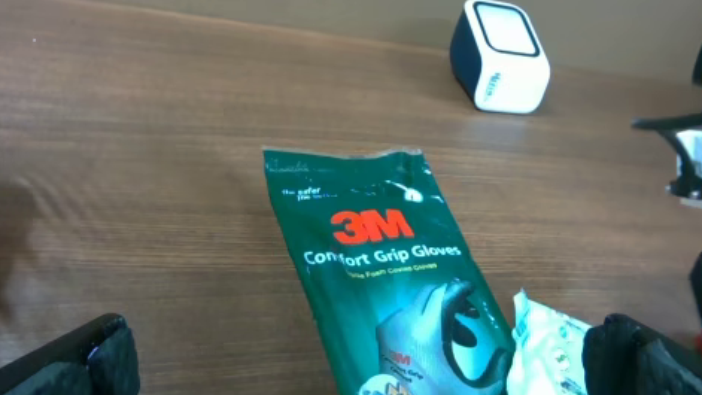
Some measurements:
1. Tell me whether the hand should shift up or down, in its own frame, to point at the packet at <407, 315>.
down
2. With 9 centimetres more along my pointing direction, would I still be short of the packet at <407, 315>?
yes
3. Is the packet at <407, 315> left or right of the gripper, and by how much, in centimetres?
right: 2.4 centimetres
